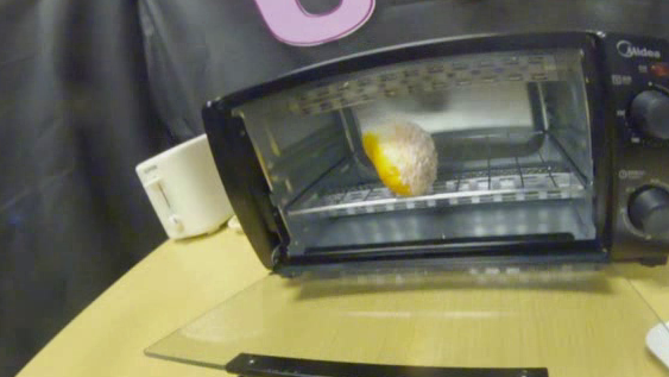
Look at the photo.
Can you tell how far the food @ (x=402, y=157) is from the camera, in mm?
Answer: 282
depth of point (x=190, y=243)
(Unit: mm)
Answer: 629
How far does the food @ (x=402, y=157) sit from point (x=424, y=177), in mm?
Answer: 24
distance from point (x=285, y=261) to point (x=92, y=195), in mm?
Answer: 681
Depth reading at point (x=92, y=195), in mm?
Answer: 775
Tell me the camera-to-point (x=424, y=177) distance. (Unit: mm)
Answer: 282
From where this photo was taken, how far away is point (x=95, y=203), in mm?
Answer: 781
